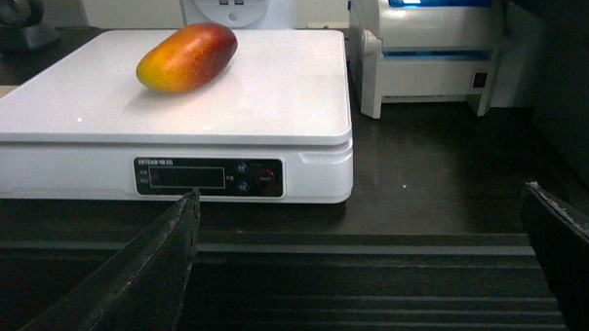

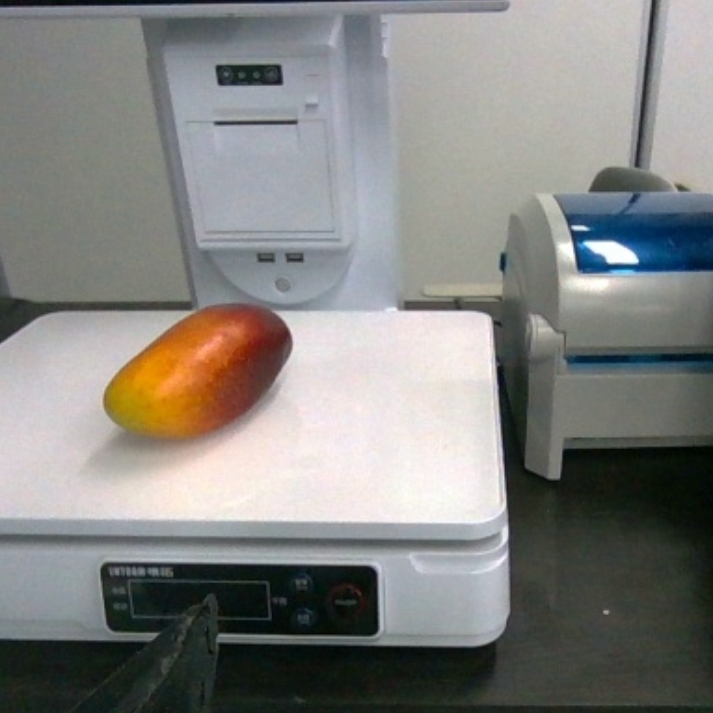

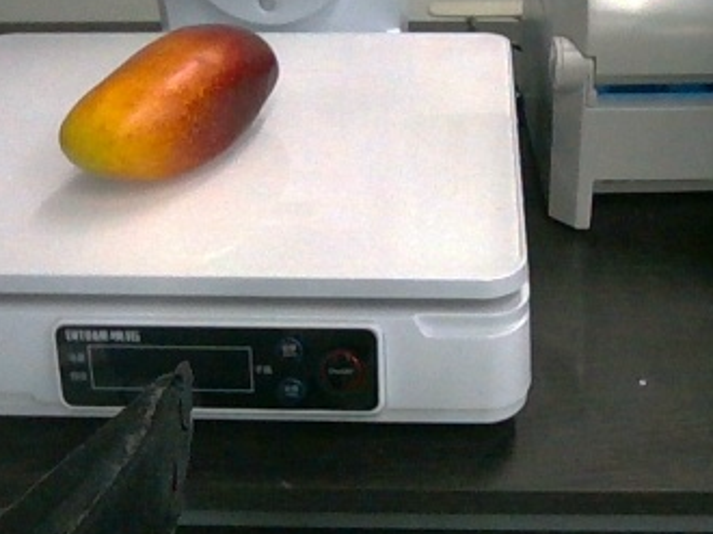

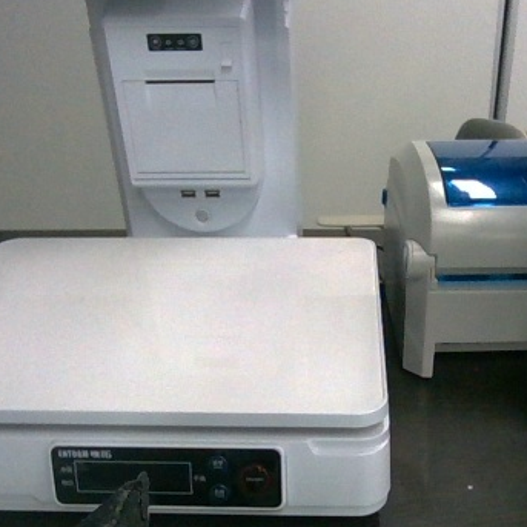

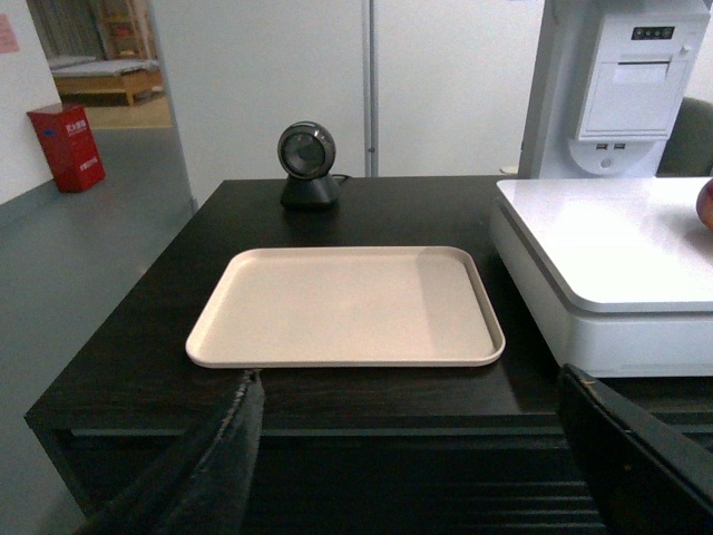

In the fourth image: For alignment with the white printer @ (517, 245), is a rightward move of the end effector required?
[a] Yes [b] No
a
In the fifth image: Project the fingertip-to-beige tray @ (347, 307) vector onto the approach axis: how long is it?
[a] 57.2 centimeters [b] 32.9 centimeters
b
